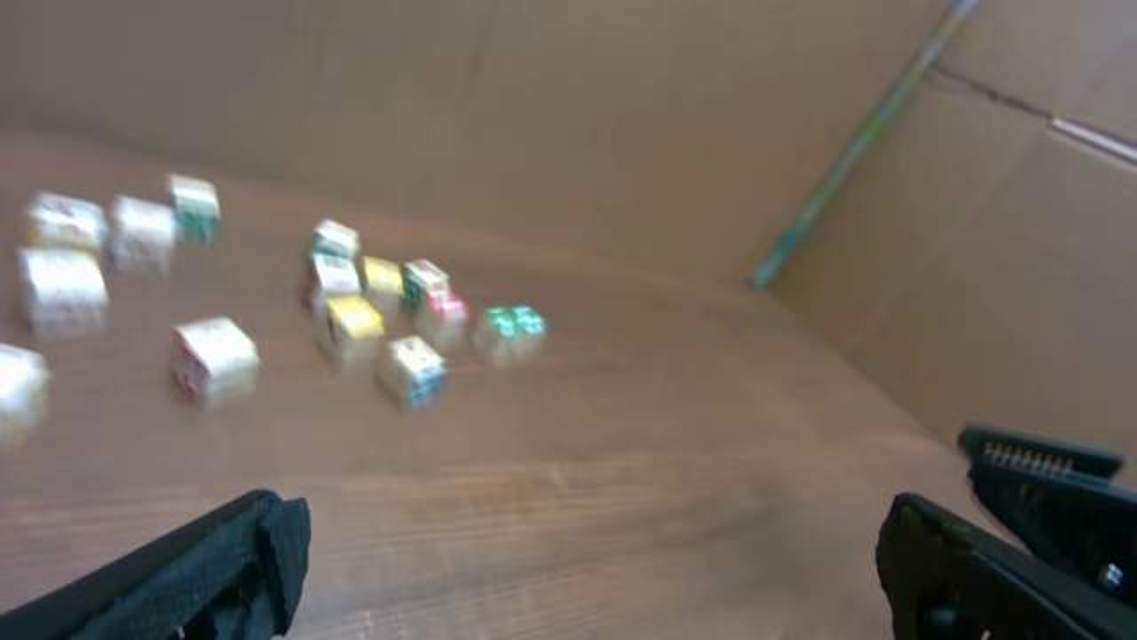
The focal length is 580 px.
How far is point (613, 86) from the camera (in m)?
0.697
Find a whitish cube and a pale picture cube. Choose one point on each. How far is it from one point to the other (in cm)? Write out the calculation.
Whitish cube: at (64, 219), depth ≈ 35.1 cm
Pale picture cube: at (215, 358), depth ≈ 32.1 cm
Difference in the image plane ≈ 13.9 cm
Depth difference = 35.1 − 32.1 = 3.0 cm
Distance = √(difference in the image plane² + depth difference²) = √(13.9² + 3.0²) = 14.2 cm
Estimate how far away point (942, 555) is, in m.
0.077
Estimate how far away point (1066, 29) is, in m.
0.792
